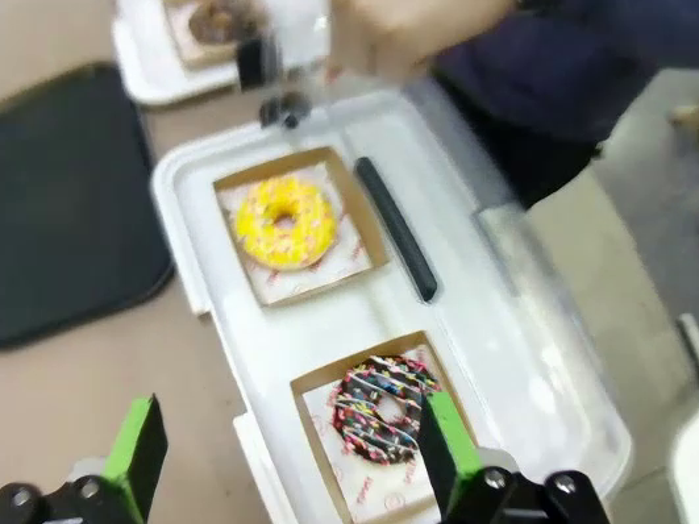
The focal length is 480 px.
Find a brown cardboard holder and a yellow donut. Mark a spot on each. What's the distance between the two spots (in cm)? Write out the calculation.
Brown cardboard holder: pixel (363, 225), depth: about 45.2 cm
Yellow donut: pixel (282, 245), depth: about 42.3 cm
Gap across the image: about 7.8 cm
Depth gap = 45.2 - 42.3 = 2.9 cm
Straight-line distance = sqrt(gap across the image^2 + depth gap^2) = sqrt(7.8^2 + 2.9^2) = 8.3 cm
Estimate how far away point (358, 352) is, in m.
0.424
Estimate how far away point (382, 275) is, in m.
0.455
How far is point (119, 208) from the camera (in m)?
0.472
